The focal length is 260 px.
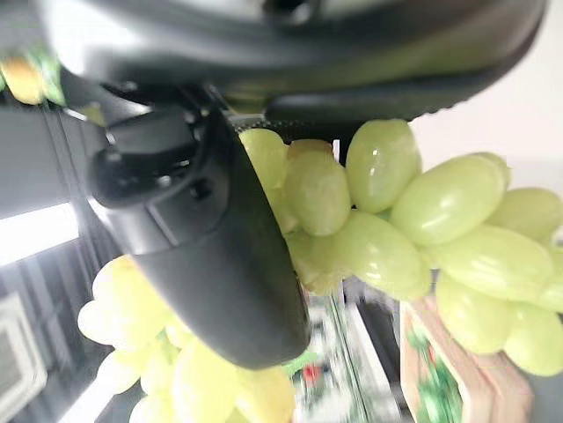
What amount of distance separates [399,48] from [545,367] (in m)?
0.115

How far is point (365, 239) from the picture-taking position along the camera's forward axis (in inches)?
3.70

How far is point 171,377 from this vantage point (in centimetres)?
10.4

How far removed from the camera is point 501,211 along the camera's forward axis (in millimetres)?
100

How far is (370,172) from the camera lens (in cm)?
9.4

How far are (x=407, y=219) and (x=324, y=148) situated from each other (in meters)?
0.041

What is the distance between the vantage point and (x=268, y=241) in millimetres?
75

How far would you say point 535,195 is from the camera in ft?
0.321

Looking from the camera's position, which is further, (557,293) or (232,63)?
(557,293)

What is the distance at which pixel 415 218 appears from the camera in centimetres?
9.2

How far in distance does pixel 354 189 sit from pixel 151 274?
72 mm

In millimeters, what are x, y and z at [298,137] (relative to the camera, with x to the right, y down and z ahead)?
(7, -31, 99)

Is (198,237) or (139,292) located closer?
(198,237)

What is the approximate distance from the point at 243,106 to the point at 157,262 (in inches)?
2.00

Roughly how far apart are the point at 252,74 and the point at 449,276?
94 millimetres

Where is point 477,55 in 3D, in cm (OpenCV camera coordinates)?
(5.2, -4.2, 6.9)

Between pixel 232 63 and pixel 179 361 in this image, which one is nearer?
pixel 232 63

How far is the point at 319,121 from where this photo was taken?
8.9 cm

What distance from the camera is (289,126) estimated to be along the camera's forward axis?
9.3 cm

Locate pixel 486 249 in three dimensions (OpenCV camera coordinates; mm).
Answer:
(69, 10, 88)

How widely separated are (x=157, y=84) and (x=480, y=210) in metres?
0.102
